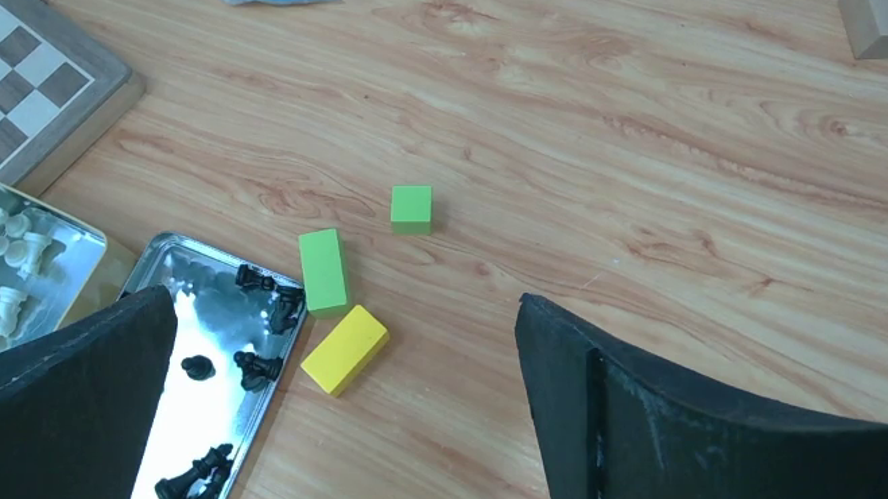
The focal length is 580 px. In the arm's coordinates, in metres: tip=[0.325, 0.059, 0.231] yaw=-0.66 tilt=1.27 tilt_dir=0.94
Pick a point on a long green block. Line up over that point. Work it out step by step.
Long green block: at (324, 269)
Going straight down, the gripper lands at: (389, 401)
Gap right in the picture ~ -0.037 m
Gap up in the picture ~ 0.076 m
Picture right, in the arm's axes = (cos(yaw), sin(yaw)) = (cos(-0.66), sin(-0.66)) = (0.790, -0.613)
Picture up, in the arm's axes = (-sin(yaw), cos(yaw)) = (0.613, 0.790)
Move = gap right * picture right + gap up * picture up = -0.037 * (0.790, -0.613) + 0.076 * (0.613, 0.790) = (0.017, 0.083) m
Goal = tip + move = (0.325, 0.059) + (0.017, 0.083) = (0.342, 0.142) m
Length of the move = sqrt(0.017**2 + 0.083**2) = 0.085 m
Lined up before moving (within 0.02 m)? 0.085 >= 0.02, so no
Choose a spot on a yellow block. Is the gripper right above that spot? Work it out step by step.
Yellow block: at (346, 349)
Going straight down, the gripper lands at: (389, 401)
Gap right in the picture ~ -0.022 m
Gap up in the picture ~ 0.026 m
Picture right, in the arm's axes = (cos(yaw), sin(yaw)) = (cos(-0.66), sin(-0.66)) = (0.790, -0.613)
Picture up, in the arm's axes = (-sin(yaw), cos(yaw)) = (0.613, 0.790)
Move = gap right * picture right + gap up * picture up = -0.022 * (0.790, -0.613) + 0.026 * (0.613, 0.790) = (-0.001, 0.034) m
Goal = tip + move = (0.325, 0.059) + (-0.001, 0.034) = (0.324, 0.093) m
Length of the move = sqrt((-0.001)**2 + 0.034**2) = 0.034 m
Lined up (within 0.02 m)? 0.034 >= 0.02, so no
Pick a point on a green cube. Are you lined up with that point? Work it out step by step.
Green cube: at (410, 208)
Going straight down, the gripper lands at: (389, 401)
Gap right in the picture ~ 0.017 m
Gap up in the picture ~ 0.114 m
Picture right, in the arm's axes = (cos(yaw), sin(yaw)) = (cos(-0.66), sin(-0.66)) = (0.790, -0.613)
Picture up, in the arm's axes = (-sin(yaw), cos(yaw)) = (0.613, 0.790)
Move = gap right * picture right + gap up * picture up = 0.017 * (0.790, -0.613) + 0.114 * (0.613, 0.790) = (0.083, 0.080) m
Goal = tip + move = (0.325, 0.059) + (0.083, 0.080) = (0.408, 0.139) m
Length of the move = sqrt(0.083**2 + 0.080**2) = 0.115 m
Lined up (within 0.02 m)? 0.115 >= 0.02, so no
